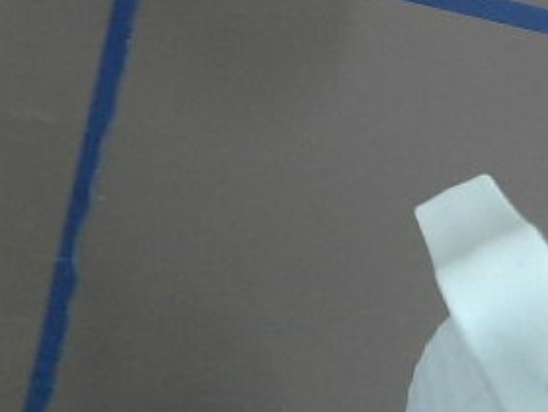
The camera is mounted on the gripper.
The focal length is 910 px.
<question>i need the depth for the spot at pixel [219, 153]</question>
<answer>37.2 cm</answer>
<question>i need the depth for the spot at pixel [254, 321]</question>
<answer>38.6 cm</answer>
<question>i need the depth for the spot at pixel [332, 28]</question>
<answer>36.2 cm</answer>
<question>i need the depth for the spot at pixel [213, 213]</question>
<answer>37.7 cm</answer>
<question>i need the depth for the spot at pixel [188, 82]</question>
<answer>36.6 cm</answer>
